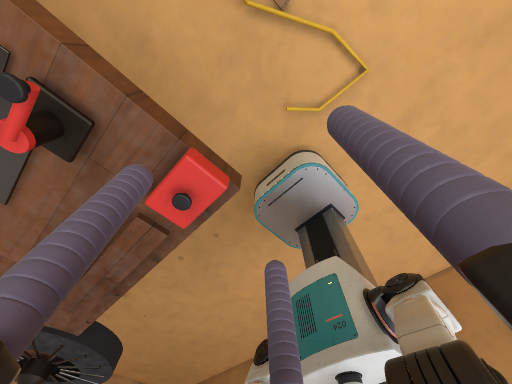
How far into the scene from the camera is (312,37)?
3.413 ft

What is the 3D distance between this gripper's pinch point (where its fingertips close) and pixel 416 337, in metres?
0.38

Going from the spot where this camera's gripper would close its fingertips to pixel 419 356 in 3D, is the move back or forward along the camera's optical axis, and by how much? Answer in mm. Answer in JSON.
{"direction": "forward", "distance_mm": 115}

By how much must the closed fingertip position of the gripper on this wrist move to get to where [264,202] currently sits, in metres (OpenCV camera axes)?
(0.050, 0.056, 1.081)

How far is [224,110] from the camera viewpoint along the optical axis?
1.22m

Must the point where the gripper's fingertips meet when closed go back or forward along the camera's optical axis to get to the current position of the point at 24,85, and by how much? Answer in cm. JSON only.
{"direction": "forward", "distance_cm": 17.5}

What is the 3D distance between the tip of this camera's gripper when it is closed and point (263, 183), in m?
1.18

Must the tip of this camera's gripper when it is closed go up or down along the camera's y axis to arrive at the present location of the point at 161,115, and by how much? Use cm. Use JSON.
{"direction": "up", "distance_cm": 18.0}

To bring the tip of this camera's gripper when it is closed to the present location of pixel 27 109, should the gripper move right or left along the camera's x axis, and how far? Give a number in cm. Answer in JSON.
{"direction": "left", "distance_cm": 36.9}

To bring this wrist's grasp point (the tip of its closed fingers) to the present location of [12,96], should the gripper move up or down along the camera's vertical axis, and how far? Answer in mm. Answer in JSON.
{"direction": "up", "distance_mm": 139}

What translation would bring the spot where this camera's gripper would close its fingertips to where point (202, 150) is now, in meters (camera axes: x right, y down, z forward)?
(-0.132, -0.106, 0.414)

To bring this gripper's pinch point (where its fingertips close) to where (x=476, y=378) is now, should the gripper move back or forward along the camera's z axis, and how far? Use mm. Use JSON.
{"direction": "forward", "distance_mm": 67}

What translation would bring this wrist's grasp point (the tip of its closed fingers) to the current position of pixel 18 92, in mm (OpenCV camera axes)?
(-334, -143, 172)

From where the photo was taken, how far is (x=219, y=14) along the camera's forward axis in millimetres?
998

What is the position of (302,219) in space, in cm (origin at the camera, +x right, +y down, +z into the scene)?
(27.0, 16.0, 128.1)

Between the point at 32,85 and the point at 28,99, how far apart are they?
0.075 feet

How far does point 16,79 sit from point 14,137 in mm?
127

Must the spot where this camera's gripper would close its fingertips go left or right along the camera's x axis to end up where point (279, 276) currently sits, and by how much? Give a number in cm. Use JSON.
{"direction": "right", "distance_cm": 1.9}

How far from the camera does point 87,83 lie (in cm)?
44.4
